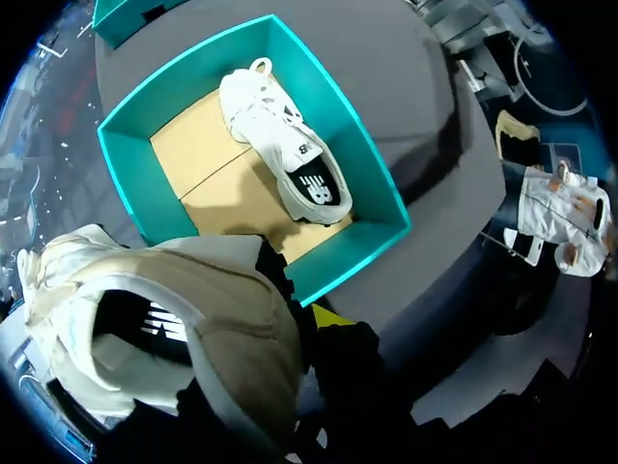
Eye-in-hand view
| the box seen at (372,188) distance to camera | 10.8 inches. |
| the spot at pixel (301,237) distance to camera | 14.5 inches. |
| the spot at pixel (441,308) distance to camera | 60.6 inches. |
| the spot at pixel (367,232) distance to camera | 12.2 inches. |
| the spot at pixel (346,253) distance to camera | 11.4 inches. |
